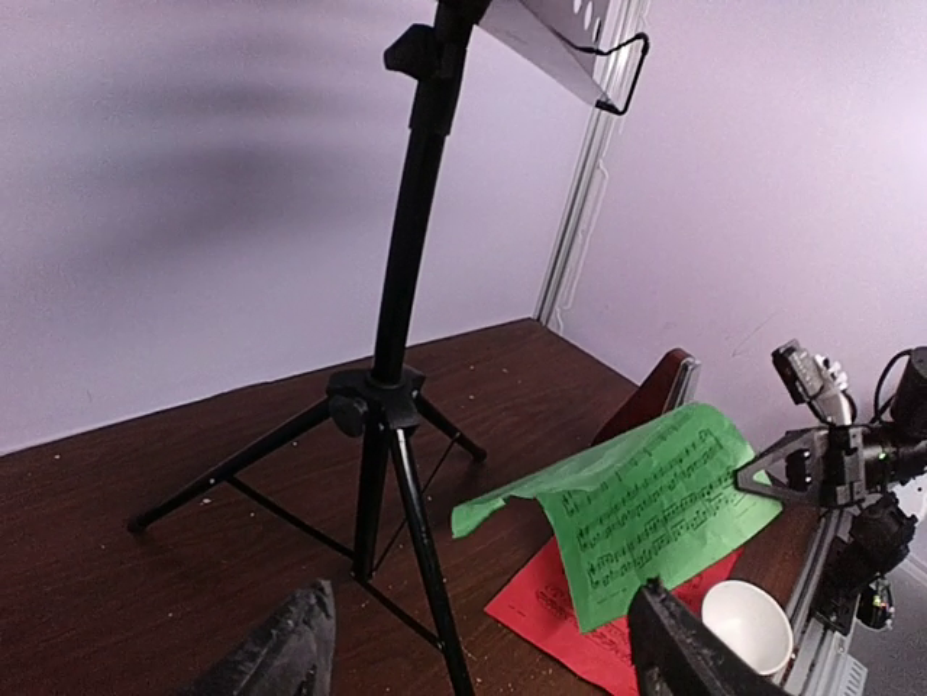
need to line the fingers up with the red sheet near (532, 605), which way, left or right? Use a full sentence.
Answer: Horizontally, the red sheet near (532, 605) is offset from the gripper to the right.
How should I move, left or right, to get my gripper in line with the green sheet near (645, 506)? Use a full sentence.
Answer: With respect to the fingers, the green sheet near (645, 506) is located on the right.
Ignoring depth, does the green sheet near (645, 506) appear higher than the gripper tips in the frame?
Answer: Yes.
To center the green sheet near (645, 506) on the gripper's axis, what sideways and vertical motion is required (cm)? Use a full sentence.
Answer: The alignment correction needed for the green sheet near (645, 506) in the gripper's frame is 12.9 centimetres to the right and 16.8 centimetres down.
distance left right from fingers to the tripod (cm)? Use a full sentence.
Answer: In the left-right direction, the tripod is displaced from the claw by 6.3 centimetres to the left.
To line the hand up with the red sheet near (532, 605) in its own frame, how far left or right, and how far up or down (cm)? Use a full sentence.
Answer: To center the red sheet near (532, 605) on the tool axis, the gripper moves 5.0 centimetres to the right and 31.7 centimetres down.
